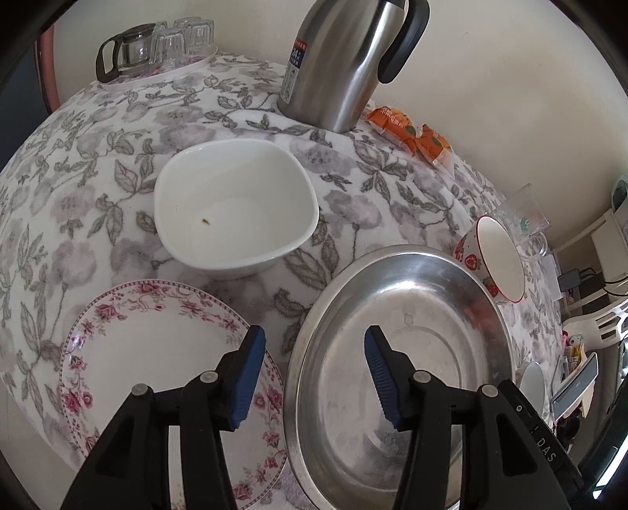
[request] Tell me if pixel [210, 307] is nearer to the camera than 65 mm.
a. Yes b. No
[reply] b. No
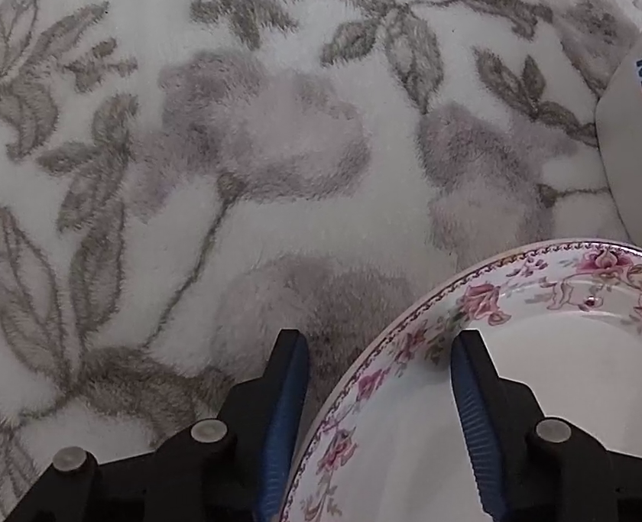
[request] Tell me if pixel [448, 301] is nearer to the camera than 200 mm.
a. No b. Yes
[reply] b. Yes
